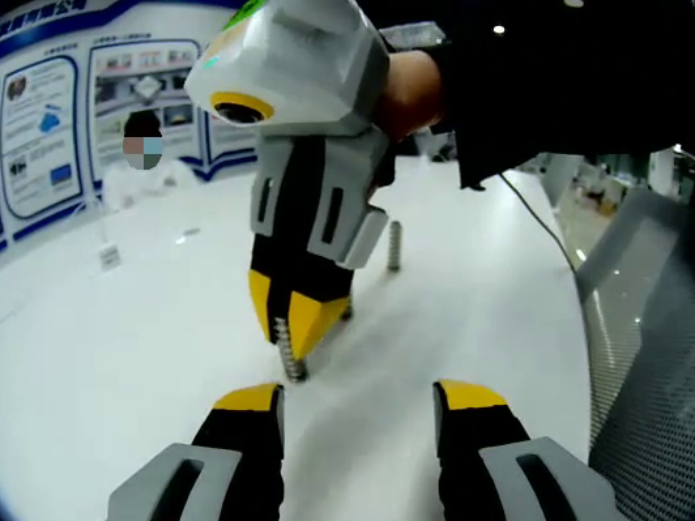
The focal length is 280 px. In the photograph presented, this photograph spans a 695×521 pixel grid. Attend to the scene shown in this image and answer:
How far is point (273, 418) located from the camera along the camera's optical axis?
0.08 metres

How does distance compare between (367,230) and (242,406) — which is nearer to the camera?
(242,406)

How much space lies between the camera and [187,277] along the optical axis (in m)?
0.31

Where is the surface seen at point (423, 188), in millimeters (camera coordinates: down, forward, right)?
(-204, 749, 217)

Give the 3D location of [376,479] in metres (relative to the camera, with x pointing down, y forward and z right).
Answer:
(0.116, 0.112, 0.015)

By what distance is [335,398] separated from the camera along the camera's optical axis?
16.5 centimetres

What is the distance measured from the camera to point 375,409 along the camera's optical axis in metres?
0.16

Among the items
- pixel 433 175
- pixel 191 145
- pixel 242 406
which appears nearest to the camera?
pixel 242 406

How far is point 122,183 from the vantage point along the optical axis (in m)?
0.90

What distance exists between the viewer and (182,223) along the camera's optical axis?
1.674 feet

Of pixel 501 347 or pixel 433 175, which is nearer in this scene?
pixel 501 347

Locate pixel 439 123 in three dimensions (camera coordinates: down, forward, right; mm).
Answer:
(-82, 145, 55)

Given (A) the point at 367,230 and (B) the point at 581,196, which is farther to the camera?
(B) the point at 581,196

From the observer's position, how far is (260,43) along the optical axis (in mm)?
63

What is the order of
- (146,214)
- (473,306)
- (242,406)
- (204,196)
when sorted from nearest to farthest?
(242,406)
(473,306)
(146,214)
(204,196)

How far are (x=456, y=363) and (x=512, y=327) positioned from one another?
3.06 inches

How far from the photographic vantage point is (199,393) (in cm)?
15.9

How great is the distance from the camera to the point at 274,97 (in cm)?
8.0

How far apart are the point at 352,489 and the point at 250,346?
0.449 ft

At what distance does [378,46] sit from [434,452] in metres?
0.20

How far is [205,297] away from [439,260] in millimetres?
283

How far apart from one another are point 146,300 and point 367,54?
0.32m

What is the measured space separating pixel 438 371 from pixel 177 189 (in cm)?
132.8
